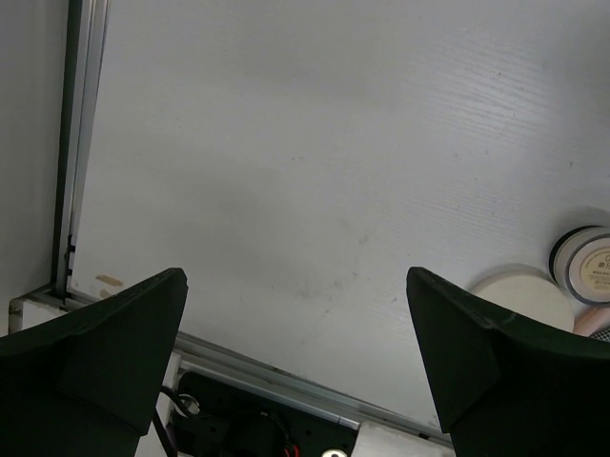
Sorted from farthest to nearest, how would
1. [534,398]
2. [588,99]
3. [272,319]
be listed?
[272,319]
[588,99]
[534,398]

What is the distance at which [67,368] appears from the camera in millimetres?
76

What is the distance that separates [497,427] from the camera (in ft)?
0.257

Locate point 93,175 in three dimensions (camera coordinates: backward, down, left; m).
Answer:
(-0.370, -0.058, 0.214)

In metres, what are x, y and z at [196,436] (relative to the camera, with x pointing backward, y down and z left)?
(-0.416, 0.228, 0.125)

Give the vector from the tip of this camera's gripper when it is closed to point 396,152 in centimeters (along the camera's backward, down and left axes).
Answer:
(-16.6, -8.5, -8.1)

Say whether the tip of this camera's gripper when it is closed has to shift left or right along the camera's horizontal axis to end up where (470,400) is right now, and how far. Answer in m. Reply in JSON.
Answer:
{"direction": "right", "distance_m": 0.046}

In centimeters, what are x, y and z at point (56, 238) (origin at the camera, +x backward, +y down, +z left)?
(-44.5, 0.6, 30.3)

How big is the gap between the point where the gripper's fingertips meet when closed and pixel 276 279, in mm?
215

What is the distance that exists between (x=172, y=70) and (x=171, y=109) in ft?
0.110

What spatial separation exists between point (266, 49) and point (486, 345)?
0.994ft

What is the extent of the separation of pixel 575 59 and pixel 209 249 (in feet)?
1.129

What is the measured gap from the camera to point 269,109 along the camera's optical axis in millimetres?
325

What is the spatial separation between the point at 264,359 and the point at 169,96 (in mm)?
272

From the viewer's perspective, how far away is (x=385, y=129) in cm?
31.3

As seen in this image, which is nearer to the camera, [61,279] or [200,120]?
[200,120]

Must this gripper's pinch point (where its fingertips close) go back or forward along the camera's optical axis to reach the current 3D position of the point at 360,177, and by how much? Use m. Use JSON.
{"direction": "forward", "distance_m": 0.176}

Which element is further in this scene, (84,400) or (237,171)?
(237,171)

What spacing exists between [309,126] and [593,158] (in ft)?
0.751

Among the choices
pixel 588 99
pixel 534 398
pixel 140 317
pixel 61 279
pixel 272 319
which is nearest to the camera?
pixel 534 398

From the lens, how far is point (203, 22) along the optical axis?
317mm

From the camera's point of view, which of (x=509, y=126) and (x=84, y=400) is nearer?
(x=84, y=400)

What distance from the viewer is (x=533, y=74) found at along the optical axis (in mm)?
284

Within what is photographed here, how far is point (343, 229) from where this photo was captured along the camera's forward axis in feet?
1.112

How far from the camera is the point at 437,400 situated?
11.3 centimetres

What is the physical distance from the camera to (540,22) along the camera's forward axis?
10.86 inches

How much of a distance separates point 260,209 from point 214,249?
63 millimetres
